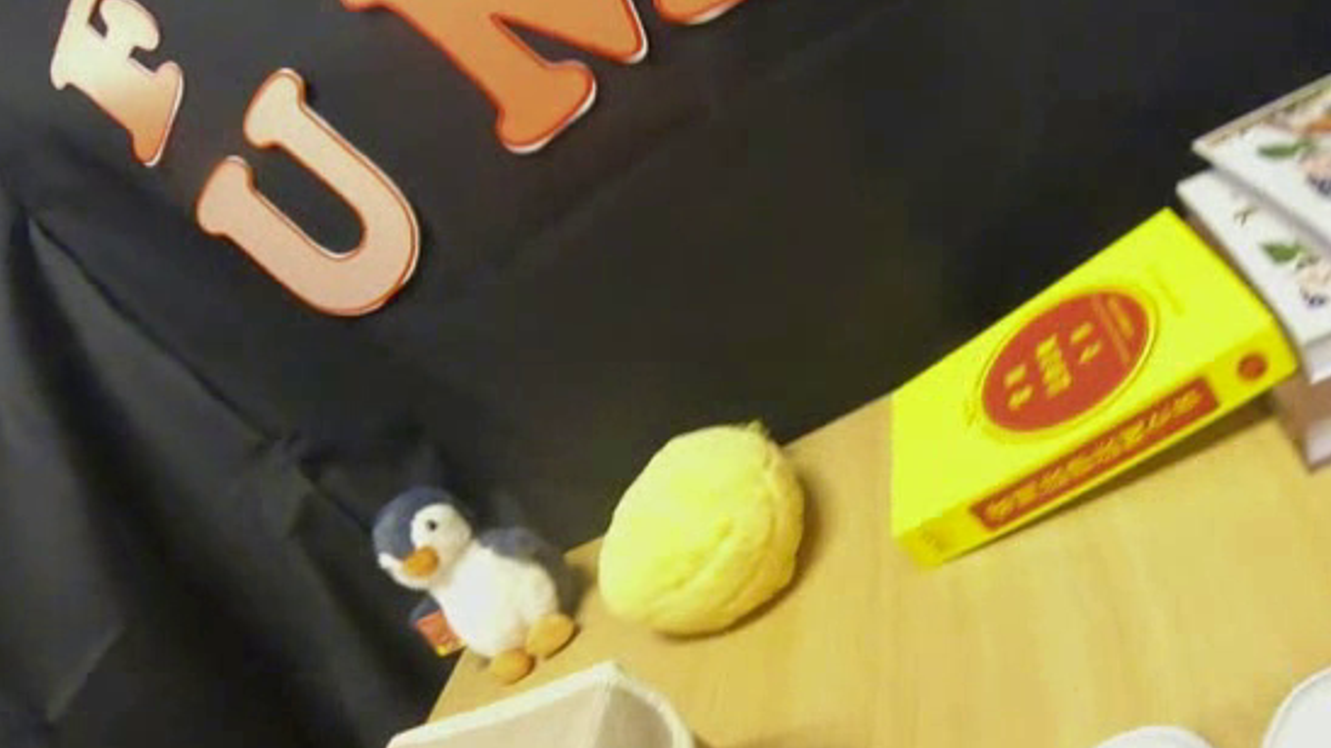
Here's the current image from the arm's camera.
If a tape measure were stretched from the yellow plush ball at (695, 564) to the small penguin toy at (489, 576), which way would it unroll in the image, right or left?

Left

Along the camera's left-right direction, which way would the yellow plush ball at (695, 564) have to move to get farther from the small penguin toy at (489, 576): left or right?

Right

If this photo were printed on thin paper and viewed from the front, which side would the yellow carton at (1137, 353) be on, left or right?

Right

